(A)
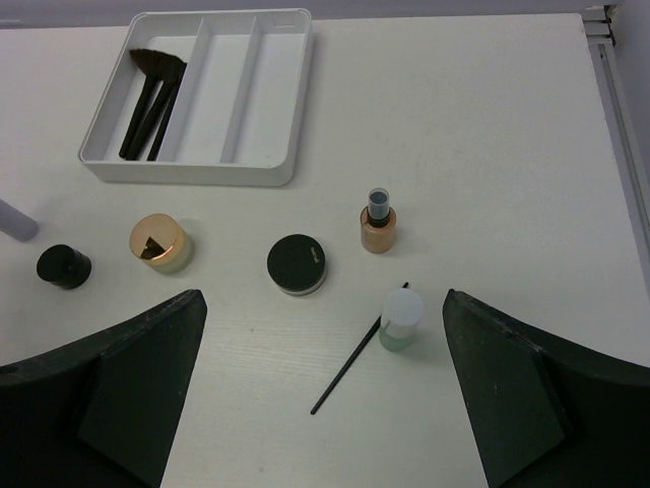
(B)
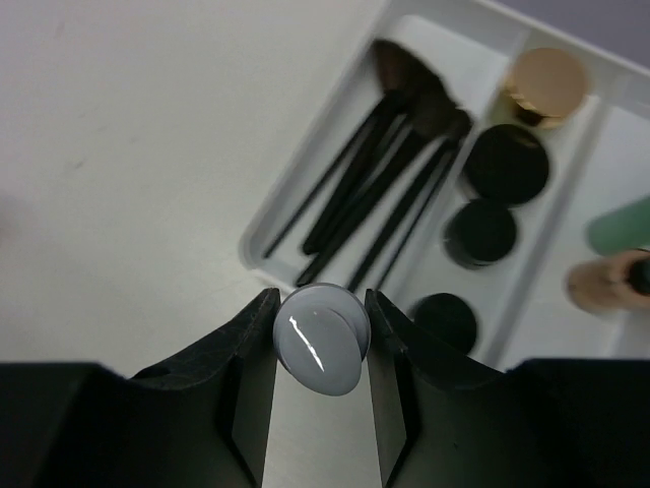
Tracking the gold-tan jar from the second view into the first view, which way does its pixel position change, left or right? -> left
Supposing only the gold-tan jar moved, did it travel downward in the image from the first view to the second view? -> no
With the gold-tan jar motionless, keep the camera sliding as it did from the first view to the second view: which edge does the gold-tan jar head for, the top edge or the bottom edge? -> the top edge
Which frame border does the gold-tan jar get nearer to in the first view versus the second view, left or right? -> left
